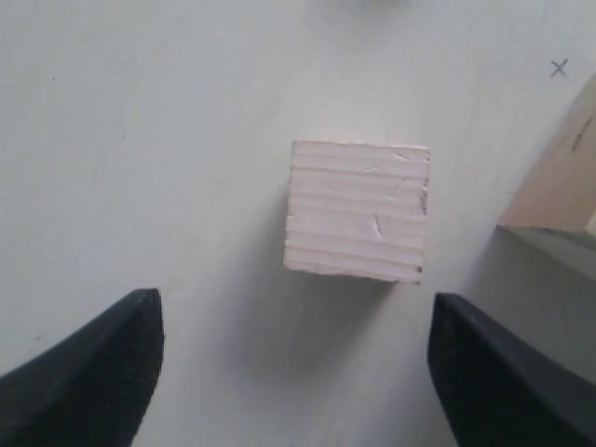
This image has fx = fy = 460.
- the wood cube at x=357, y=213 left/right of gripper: Right.
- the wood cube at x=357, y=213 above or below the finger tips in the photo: Above.
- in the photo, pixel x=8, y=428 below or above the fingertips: Below.
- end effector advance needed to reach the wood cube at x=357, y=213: 52 mm.
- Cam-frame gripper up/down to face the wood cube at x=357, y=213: Up.
